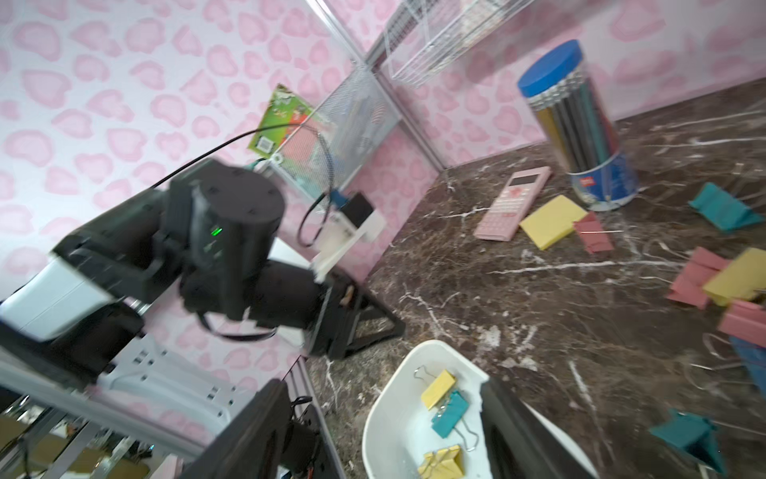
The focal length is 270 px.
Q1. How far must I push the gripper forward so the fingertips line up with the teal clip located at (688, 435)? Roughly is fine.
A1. approximately 44 millimetres

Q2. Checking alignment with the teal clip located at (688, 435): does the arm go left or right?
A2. right

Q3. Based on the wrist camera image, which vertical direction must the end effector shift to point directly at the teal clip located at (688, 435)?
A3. down

